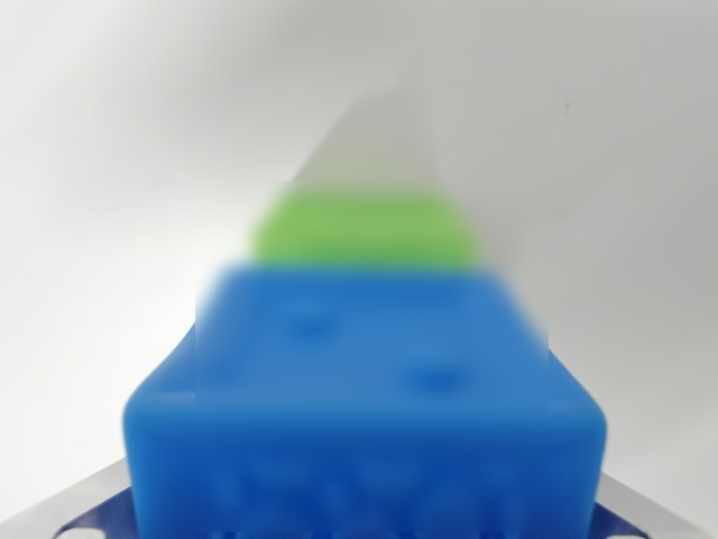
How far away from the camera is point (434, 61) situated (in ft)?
0.558

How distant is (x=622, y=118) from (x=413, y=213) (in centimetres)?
7.0

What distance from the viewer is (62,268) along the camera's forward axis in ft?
0.620

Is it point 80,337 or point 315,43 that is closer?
point 315,43

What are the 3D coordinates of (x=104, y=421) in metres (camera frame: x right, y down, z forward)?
(-0.095, 0.054, 0.206)

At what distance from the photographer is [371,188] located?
18.1 centimetres

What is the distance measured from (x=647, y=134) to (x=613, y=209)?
0.081 feet

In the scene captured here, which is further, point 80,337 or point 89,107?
point 80,337

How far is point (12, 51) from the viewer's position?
16.9 cm

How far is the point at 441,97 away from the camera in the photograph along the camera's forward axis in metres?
0.173

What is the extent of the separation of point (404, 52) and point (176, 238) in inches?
3.65

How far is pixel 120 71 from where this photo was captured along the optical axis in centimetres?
17.1

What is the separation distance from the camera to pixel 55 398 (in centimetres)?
20.3

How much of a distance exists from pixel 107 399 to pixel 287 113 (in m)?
0.119

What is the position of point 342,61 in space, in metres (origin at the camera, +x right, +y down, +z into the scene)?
(-0.008, -0.063, 0.170)

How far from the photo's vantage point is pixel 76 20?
0.547 feet

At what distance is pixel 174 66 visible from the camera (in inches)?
6.71

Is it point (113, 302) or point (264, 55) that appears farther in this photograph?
point (113, 302)

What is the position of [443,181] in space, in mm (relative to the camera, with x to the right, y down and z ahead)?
(24, -29, 180)

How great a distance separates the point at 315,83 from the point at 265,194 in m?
0.038

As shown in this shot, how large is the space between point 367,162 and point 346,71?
0.090 feet
